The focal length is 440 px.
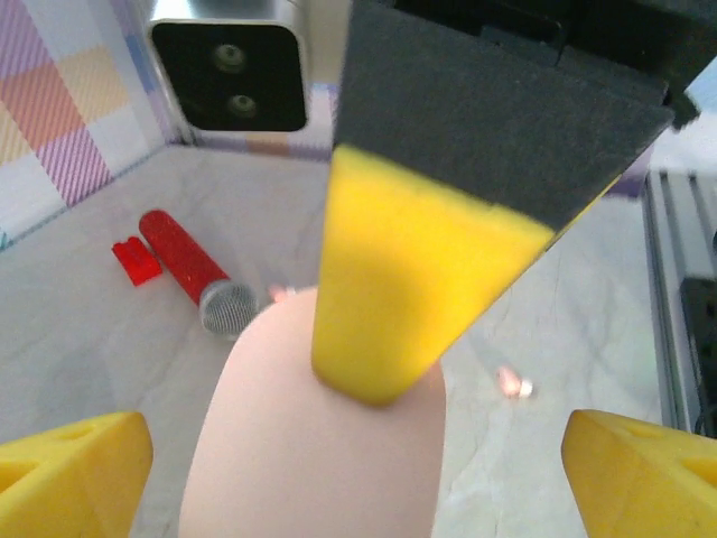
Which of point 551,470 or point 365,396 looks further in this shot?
point 551,470

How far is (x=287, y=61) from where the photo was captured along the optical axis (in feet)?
0.390

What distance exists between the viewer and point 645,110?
2.44 inches

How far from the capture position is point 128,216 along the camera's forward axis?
0.577 metres

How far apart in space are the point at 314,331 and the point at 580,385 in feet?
1.043

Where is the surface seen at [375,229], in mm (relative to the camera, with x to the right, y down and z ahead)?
(3, -6, 62)

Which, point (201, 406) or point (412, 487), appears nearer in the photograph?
point (412, 487)

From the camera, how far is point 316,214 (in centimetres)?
53.9

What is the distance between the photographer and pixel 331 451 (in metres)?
0.068

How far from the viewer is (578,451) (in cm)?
8.7

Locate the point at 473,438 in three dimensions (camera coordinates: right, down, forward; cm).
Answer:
(8.3, 11.5, 30.0)

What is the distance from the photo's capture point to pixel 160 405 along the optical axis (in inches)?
13.59

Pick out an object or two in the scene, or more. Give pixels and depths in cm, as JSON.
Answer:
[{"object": "pink case", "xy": [319, 448], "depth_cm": 6.8}]

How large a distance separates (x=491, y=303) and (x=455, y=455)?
0.263 metres

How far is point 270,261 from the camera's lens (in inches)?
18.68

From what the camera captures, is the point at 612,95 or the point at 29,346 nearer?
the point at 612,95

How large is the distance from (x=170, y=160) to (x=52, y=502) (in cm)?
71.9
